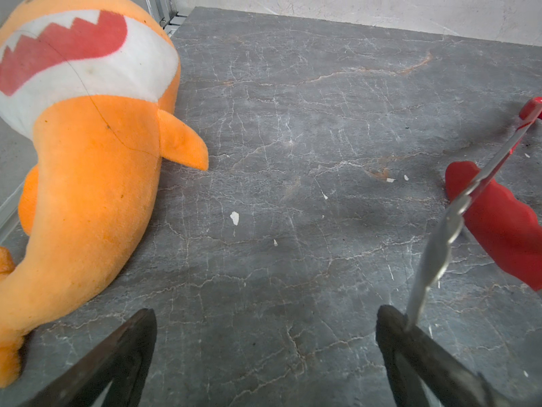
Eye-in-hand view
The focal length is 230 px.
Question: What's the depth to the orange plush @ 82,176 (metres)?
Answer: 0.12 m from the camera.

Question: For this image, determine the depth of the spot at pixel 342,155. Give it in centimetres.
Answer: 20 cm from the camera.

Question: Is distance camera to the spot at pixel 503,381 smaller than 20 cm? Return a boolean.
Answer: true

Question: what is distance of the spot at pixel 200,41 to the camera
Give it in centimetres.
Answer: 29 cm from the camera.

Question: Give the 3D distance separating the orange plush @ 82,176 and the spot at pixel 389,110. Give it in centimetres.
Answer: Just about 26 cm.

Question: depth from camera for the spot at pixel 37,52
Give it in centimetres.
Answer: Its depth is about 12 cm.

